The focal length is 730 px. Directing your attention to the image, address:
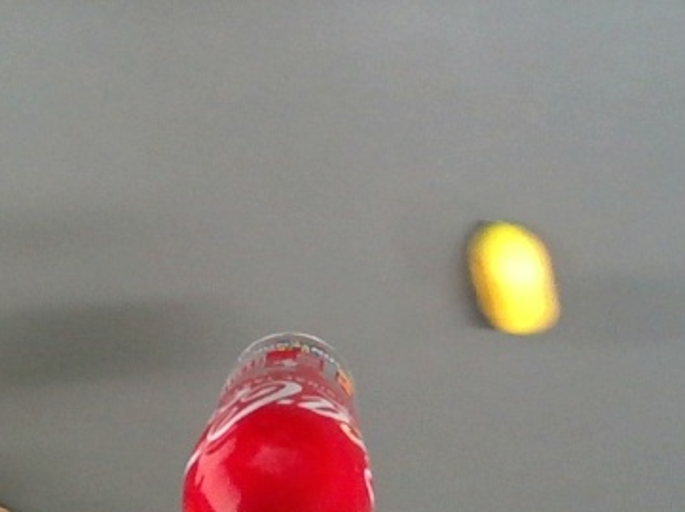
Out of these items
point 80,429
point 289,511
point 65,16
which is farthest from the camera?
point 80,429

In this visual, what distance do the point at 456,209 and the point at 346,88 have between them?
4.67 inches

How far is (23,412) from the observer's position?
555 mm

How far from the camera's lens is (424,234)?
549mm

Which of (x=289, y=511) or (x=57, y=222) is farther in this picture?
(x=57, y=222)

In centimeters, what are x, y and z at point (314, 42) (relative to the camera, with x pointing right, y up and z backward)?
(-2.0, 14.1, -50.1)

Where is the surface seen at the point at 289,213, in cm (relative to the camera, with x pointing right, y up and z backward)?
(-3.9, 3.0, -53.3)

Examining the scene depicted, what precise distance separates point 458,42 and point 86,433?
1.331ft

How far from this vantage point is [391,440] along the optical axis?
599 mm

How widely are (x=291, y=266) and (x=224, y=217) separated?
0.061 meters

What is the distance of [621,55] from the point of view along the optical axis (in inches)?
20.74

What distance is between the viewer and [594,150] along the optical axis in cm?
54.5

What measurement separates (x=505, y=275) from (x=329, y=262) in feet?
0.418

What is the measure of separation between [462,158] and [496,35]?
84 mm

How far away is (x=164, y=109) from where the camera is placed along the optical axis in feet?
1.646

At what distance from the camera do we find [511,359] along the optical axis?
23.17 inches

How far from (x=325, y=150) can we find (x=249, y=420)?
35.6 cm

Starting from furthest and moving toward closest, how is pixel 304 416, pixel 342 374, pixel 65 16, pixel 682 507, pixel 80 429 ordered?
pixel 682 507, pixel 80 429, pixel 65 16, pixel 342 374, pixel 304 416

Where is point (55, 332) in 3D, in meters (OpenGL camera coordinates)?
(-0.217, -0.058, -0.539)

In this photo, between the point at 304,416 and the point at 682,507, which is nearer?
the point at 304,416

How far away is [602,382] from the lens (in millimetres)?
604

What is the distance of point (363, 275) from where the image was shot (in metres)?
0.554

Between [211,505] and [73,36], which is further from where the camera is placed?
[73,36]
